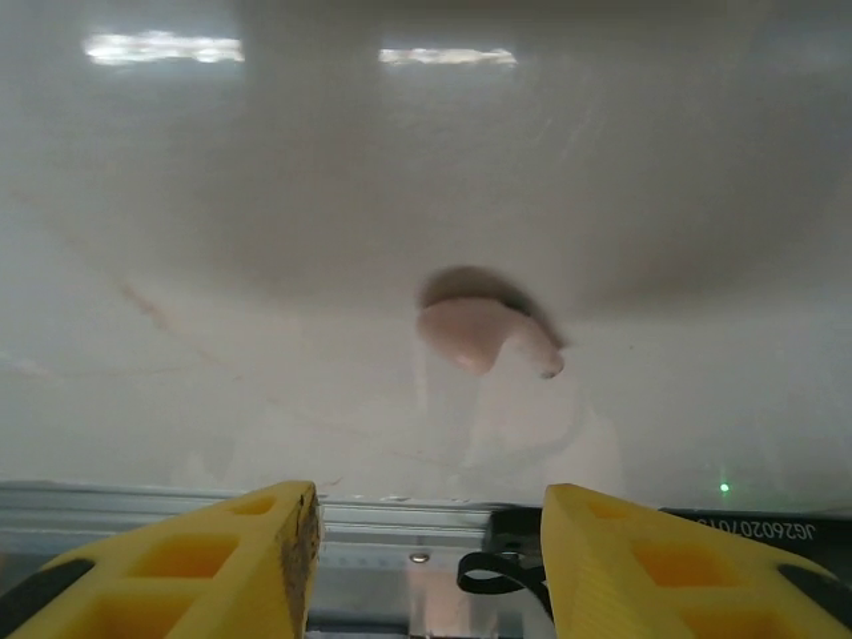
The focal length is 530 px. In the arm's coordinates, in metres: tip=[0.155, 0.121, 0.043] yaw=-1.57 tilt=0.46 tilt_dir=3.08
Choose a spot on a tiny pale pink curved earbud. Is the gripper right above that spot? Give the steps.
Tiny pale pink curved earbud: at (469, 329)
Going straight down, the gripper lands at: (435, 353)
Error right in the picture ~ 0.005 m
Error up in the picture ~ 0.021 m
Picture right, in the arm's axes = (cos(yaw), sin(yaw)) = (cos(-1.57), sin(-1.57)) = (0.001, -1.000)
Picture up, in the arm's axes = (-sin(yaw), cos(yaw)) = (1.000, 0.001)
Move = error right * picture right + error up * picture up = 0.005 * (0.001, -1.000) + 0.021 * (1.000, 0.001) = (0.021, -0.005) m
New position = tip + move = (0.155, 0.121) + (0.021, -0.005) = (0.176, 0.116) m
Distance to move = sqrt(0.021**2 + (-0.005)**2) = 0.022 m
Lined up (within 0.02 m)? 0.022 >= 0.02, so no
